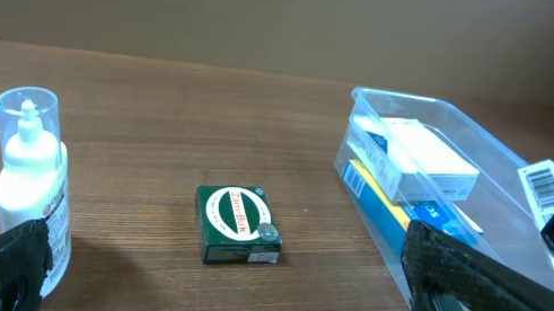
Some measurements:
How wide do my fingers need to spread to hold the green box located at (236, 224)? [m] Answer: approximately 0.063 m
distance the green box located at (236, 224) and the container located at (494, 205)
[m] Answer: approximately 0.260 m
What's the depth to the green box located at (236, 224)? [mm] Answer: approximately 296 mm
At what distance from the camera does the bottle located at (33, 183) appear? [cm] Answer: approximately 19.6 cm
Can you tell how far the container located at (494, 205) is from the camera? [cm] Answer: approximately 35.4 cm
